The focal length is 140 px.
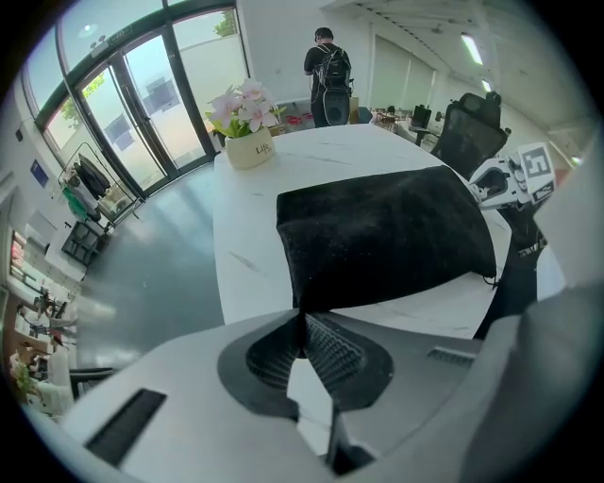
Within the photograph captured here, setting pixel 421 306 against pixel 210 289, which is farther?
pixel 210 289

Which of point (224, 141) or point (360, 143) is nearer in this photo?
point (360, 143)

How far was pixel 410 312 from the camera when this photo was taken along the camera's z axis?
0.429ft

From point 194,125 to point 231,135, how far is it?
252.4 centimetres

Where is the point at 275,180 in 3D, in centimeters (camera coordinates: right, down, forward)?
(-5.4, -12.4, 28.6)

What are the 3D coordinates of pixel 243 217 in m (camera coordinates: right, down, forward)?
(-0.097, -0.037, 0.232)

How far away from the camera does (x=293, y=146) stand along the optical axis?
1.267 feet

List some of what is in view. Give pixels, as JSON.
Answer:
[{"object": "black cloth", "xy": [387, 232]}, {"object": "backpack", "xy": [325, 71]}]

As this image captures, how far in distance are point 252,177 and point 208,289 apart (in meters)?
1.035

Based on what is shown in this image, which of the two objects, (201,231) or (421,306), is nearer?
(421,306)

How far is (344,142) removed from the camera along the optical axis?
15.24 inches

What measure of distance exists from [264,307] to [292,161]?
1.065 ft

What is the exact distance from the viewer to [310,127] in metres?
1.704

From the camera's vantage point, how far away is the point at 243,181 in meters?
0.296

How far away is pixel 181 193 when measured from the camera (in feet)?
5.639

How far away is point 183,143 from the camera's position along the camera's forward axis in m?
1.687

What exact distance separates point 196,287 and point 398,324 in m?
1.297

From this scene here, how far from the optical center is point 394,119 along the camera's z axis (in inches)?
105.08
